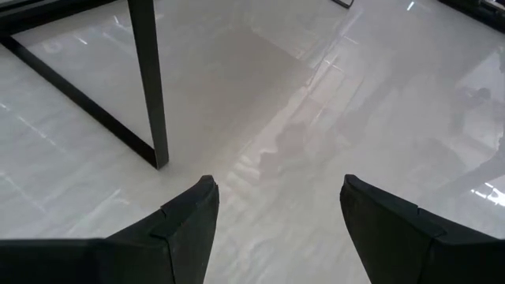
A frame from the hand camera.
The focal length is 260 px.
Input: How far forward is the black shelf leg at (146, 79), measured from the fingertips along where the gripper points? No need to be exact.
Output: Roughly 4 centimeters ahead of the tips.
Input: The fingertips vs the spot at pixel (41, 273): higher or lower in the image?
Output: The fingertips are higher in the image.
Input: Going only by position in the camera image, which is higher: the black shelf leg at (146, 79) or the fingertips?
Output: The black shelf leg at (146, 79) is higher in the camera image.
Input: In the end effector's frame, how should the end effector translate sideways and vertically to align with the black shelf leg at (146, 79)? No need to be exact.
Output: Move the gripper 7 centimeters left and 4 centimeters up.
